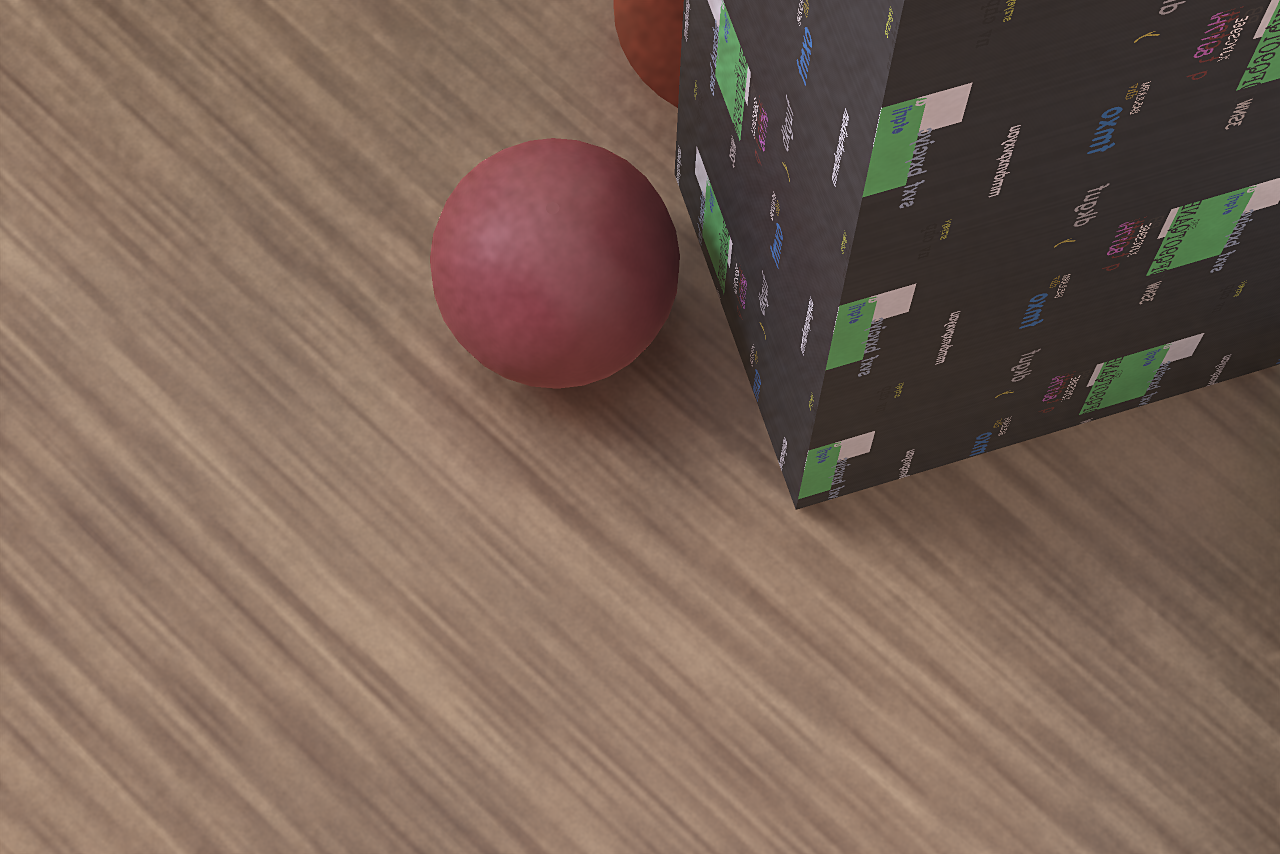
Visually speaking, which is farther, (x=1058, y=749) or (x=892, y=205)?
(x=1058, y=749)

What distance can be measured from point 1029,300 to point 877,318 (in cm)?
2.6

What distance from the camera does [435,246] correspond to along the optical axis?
1.277 ft

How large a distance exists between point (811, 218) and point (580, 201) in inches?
2.40

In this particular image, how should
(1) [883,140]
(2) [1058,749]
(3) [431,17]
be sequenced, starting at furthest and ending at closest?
1. (3) [431,17]
2. (2) [1058,749]
3. (1) [883,140]

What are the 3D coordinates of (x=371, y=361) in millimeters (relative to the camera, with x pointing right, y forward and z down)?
(-45, 411, -11)

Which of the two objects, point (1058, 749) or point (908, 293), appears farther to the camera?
point (1058, 749)

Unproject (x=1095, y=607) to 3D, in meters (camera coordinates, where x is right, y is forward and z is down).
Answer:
(0.073, 0.398, 0.029)

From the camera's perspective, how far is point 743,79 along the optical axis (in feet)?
1.13

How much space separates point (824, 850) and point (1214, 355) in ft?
0.33

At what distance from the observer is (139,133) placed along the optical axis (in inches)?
16.78

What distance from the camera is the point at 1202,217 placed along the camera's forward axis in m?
0.34

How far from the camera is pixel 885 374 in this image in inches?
14.02

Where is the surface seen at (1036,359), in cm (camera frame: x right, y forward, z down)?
(5.9, 37.1, -1.0)

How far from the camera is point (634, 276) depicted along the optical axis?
0.38 metres

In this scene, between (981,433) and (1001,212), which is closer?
(1001,212)

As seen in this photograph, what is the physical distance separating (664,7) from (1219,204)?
0.349 feet

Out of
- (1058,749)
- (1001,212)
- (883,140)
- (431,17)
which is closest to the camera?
(883,140)

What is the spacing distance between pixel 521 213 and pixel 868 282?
0.07m

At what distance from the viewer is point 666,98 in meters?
0.43

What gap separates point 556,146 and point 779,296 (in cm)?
4.8

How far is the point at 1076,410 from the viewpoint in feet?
1.31

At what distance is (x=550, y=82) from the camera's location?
43.1 centimetres
